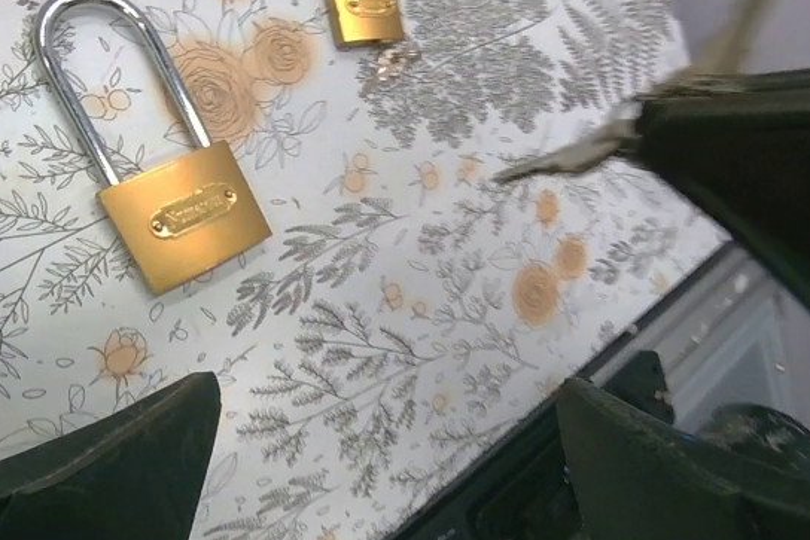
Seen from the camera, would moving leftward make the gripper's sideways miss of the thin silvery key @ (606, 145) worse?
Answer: Yes
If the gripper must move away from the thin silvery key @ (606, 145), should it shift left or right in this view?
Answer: Left
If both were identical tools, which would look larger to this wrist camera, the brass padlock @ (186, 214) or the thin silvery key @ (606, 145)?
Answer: The thin silvery key
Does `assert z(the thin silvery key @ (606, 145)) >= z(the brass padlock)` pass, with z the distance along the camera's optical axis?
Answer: No
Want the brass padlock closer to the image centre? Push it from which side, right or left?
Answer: Left
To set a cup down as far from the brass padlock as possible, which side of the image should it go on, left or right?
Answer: Right
